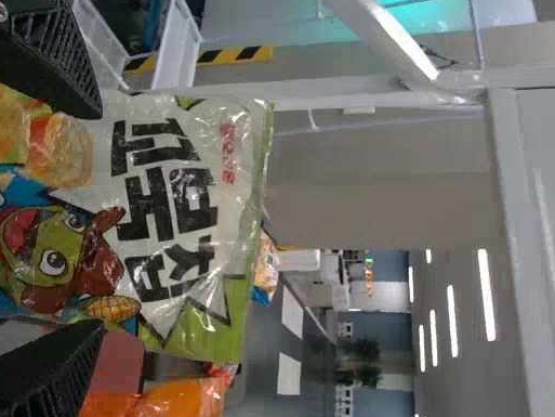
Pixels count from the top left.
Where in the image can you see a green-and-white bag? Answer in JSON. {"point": [171, 209]}
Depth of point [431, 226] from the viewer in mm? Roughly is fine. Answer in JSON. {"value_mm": 1922}
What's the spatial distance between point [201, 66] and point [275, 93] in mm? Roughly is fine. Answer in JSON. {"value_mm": 1752}
